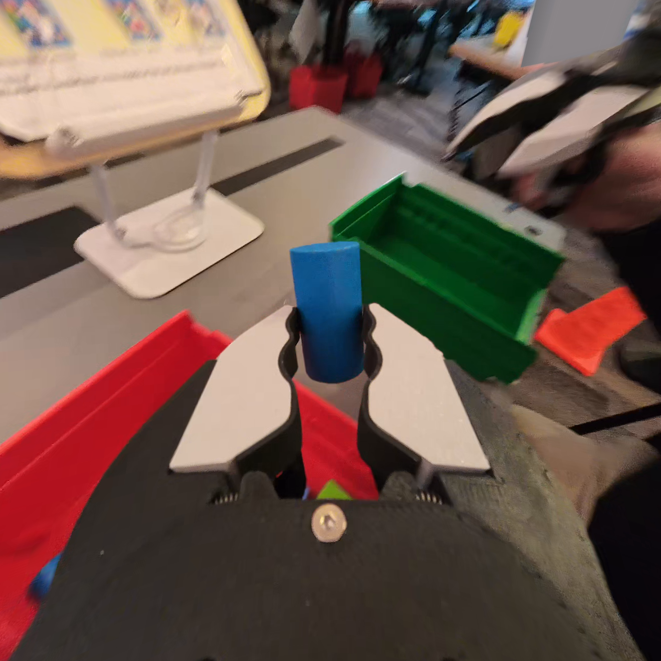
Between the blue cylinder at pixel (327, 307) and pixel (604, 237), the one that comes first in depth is the blue cylinder at pixel (327, 307).
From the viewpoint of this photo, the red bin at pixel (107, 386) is 21.0 cm away.
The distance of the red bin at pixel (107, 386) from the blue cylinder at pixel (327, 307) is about 19.8 cm.
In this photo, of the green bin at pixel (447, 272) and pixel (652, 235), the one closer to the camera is pixel (652, 235).
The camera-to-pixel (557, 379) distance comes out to 130.6 cm.
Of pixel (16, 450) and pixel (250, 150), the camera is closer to pixel (16, 450).
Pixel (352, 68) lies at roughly 274.1 cm from the camera.
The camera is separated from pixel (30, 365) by 29.4 cm.
